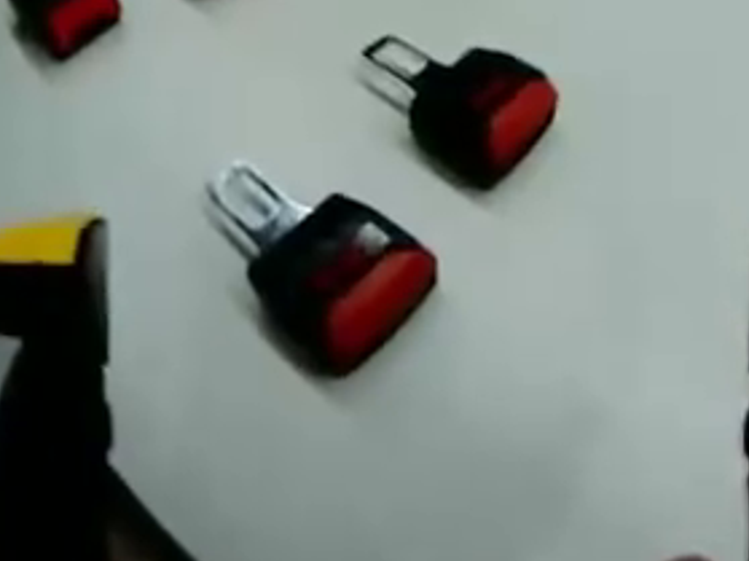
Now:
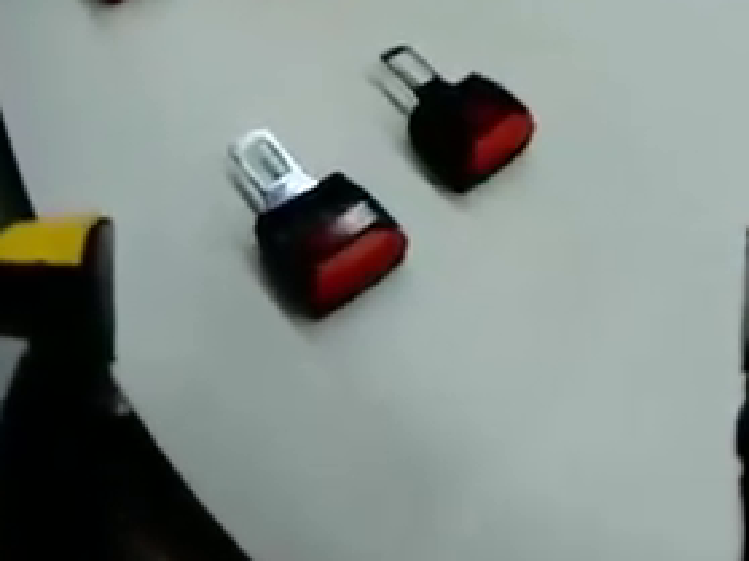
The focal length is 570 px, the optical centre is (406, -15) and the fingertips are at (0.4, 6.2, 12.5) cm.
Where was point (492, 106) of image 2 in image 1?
[502, 80]
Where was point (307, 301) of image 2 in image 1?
[324, 355]
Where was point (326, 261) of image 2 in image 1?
[339, 301]
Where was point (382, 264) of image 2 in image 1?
[409, 294]
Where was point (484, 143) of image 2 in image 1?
[501, 124]
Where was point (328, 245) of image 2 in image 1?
[338, 281]
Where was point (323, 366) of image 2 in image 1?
[353, 421]
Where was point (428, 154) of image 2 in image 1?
[438, 150]
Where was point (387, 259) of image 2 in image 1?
[415, 286]
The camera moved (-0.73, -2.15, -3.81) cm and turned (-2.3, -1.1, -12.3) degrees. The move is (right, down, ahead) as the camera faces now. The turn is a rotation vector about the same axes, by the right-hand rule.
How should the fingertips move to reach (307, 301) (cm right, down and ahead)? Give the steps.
Same point in image 1: (324, 355)
Lens distortion: too large to triangulate
Depth ≈ 19.0 cm
Right of the camera ≈ -3.8 cm
Down from the camera ≈ 12.0 cm
From the fingertips = (right, down, depth) − fingertips = (-3.8, 12.0, 19.0) − (0.4, 6.2, 12.5) = (-4.2, 5.8, 6.5) cm
Between the fingers? no
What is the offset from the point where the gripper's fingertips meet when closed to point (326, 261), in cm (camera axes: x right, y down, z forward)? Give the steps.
Same point in image 1: (339, 301)
Lens distortion: too large to triangulate
Depth ≈ 19.1 cm
Right of the camera ≈ -3.0 cm
Down from the camera ≈ 10.2 cm
From the fingertips = (right, down, depth) − fingertips = (-3.0, 10.2, 19.1) − (0.4, 6.2, 12.5) = (-3.4, 4.0, 6.6) cm
Between the fingers? no
